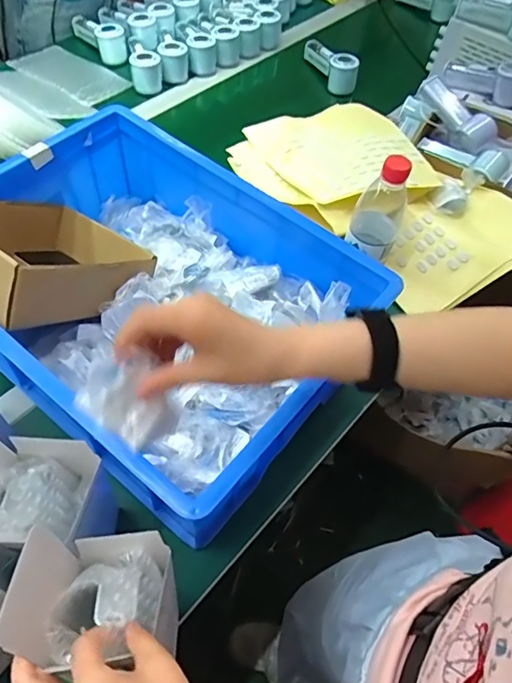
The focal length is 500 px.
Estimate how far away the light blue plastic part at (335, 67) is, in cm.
105.7
